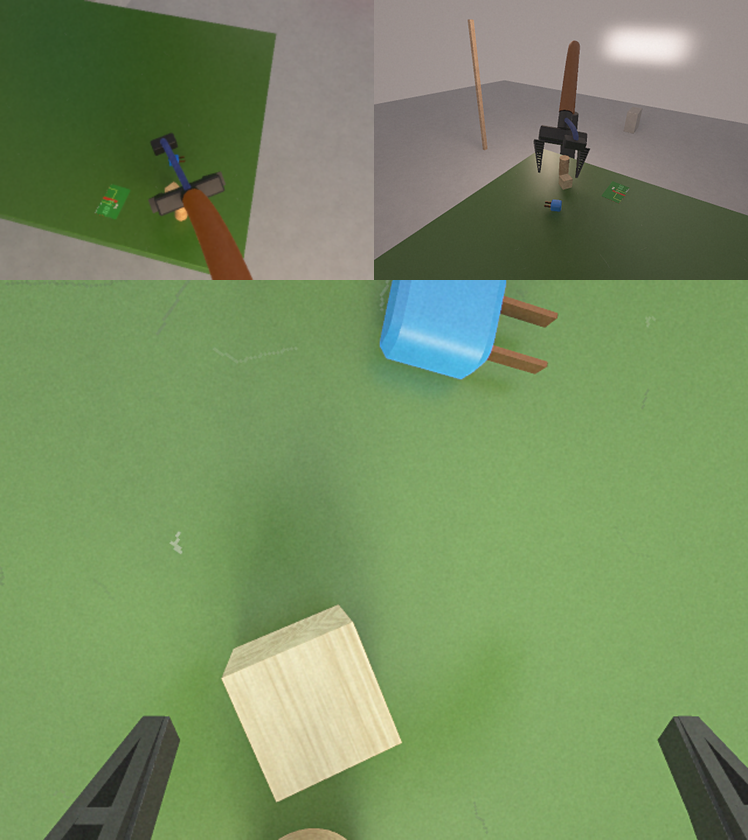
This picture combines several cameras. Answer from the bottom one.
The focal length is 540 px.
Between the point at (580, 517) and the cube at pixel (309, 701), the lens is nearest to the cube at pixel (309, 701).
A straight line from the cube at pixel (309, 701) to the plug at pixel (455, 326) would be 92 mm long.
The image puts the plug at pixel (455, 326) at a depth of 126 mm.
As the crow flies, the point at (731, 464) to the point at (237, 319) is 150 mm.
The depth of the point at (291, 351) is 141 mm.
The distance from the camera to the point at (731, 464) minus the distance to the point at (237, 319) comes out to 26 mm.
